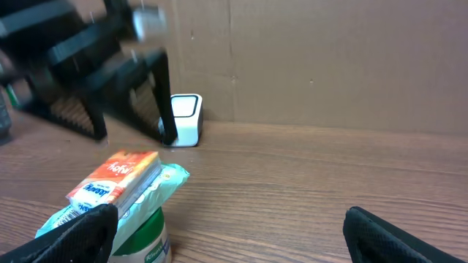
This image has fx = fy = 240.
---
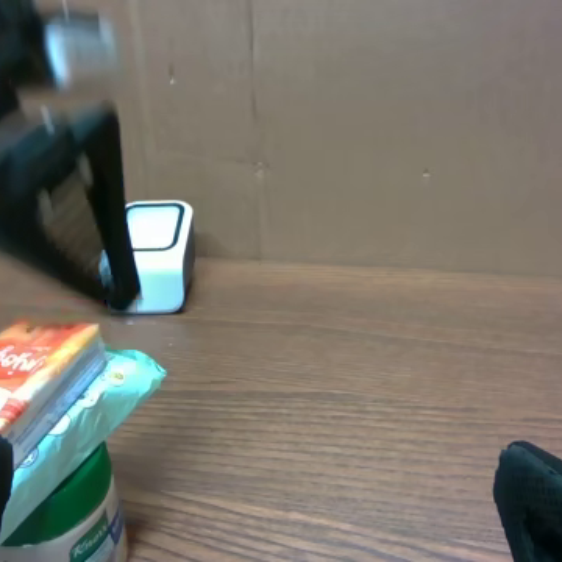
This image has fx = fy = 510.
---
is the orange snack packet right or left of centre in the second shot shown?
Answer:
left
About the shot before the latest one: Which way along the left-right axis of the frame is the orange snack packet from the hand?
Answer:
left
